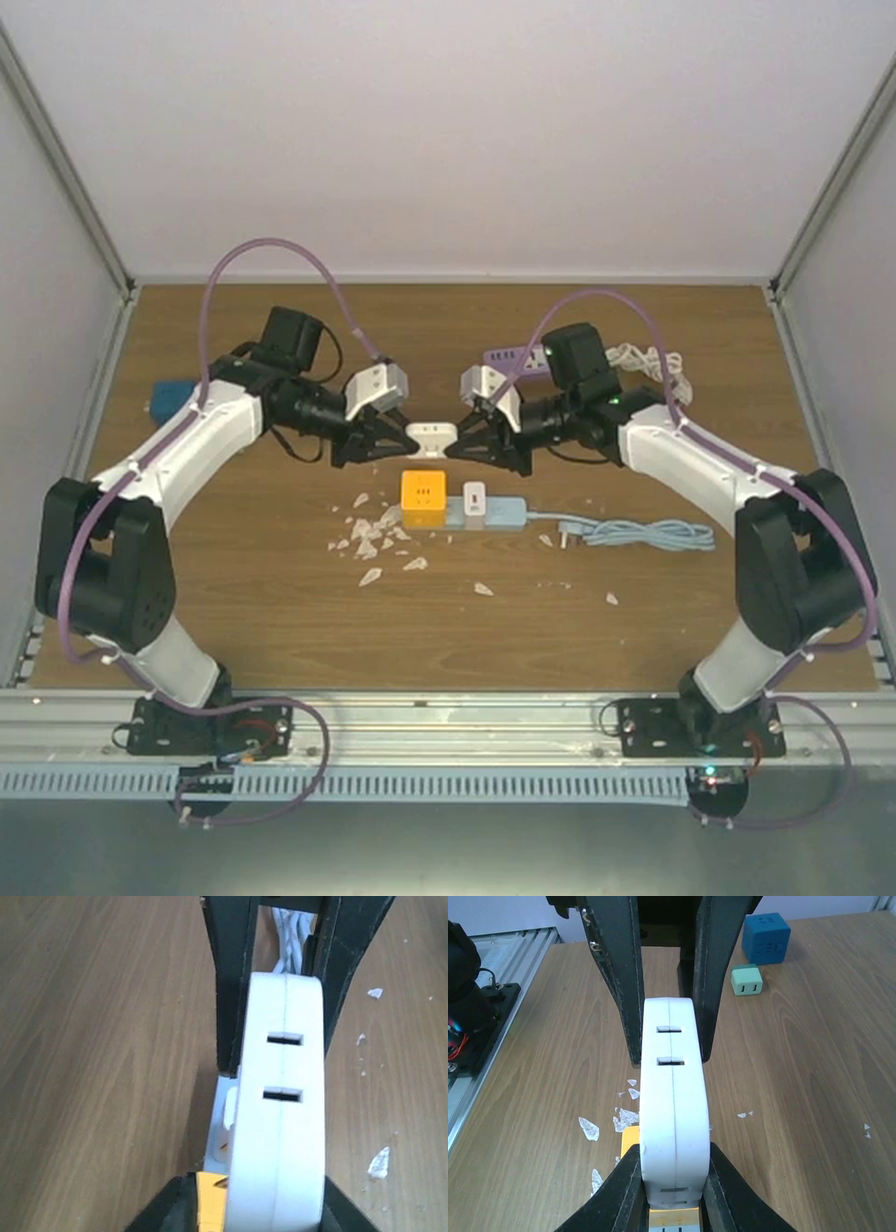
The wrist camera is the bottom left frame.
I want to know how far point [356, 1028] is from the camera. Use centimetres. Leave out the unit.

36.9

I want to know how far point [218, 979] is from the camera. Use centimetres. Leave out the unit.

11.0

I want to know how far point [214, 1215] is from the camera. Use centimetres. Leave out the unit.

18.2

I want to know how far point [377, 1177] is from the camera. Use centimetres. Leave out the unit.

29.6

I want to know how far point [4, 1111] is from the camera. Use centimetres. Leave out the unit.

28.9

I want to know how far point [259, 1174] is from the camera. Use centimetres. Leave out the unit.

7.3

